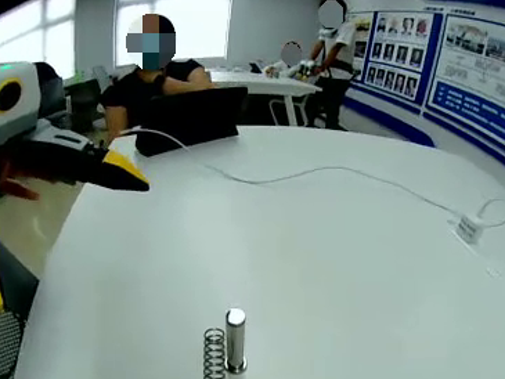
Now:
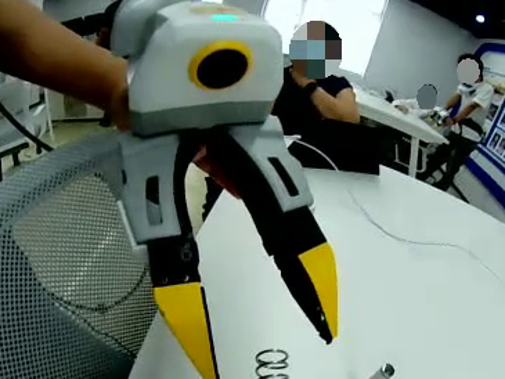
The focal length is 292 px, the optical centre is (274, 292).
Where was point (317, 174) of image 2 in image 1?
[165, 158]
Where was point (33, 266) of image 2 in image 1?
out of view
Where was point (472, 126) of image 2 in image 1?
[341, 66]
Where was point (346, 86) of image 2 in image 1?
[196, 67]
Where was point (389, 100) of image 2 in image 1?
[255, 71]
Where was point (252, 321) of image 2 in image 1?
[105, 320]
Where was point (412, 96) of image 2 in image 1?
[278, 58]
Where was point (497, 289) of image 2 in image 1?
[396, 196]
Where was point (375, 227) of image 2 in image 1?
[235, 181]
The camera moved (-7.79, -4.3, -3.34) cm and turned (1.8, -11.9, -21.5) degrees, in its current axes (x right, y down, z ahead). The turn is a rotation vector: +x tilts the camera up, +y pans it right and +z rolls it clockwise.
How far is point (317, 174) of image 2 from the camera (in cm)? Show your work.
In image 1: (165, 158)
Lens distortion: too large to triangulate
Depth ~ 54.6 cm
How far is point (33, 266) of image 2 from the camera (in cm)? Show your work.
In image 1: out of view, so can't triangulate
Depth ~ 16.8 cm
